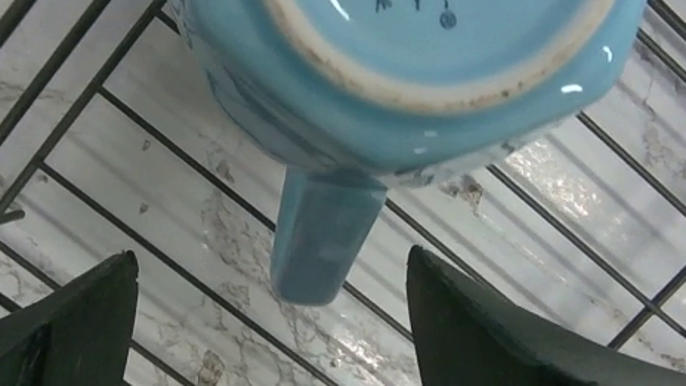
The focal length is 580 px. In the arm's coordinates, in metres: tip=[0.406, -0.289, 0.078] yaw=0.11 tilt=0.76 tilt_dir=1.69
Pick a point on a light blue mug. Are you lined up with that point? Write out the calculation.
Light blue mug: at (398, 3)
Where the gripper would land if it went straight down: (271, 261)
Error right in the picture ≈ 0.017 m
Error up in the picture ≈ 0.050 m
Picture right, in the arm's axes = (cos(yaw), sin(yaw)) = (cos(0.11), sin(0.11)) = (0.994, 0.110)
Picture up, in the arm's axes = (-sin(yaw), cos(yaw)) = (-0.110, 0.994)
Move = error right × picture right + error up × picture up = 0.017 × (0.994, 0.110) + 0.050 × (-0.110, 0.994) = (0.011, 0.052) m
New position = tip + move = (0.406, -0.289) + (0.011, 0.052) = (0.417, -0.237) m
Length of the move = √(0.011² + 0.052²) = 0.053 m
Lined up (within 0.02 m)? 0.053 ≥ 0.02, so no
